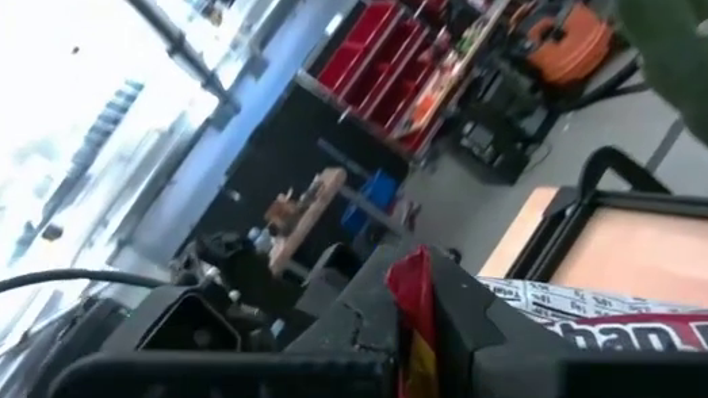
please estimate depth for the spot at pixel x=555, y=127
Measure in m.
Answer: Estimated at 2.78 m.
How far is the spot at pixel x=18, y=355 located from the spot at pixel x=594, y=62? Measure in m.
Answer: They're about 5.14 m apart.
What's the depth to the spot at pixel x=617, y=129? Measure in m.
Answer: It's about 2.20 m away.
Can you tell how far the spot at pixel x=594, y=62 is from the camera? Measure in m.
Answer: About 2.66 m.
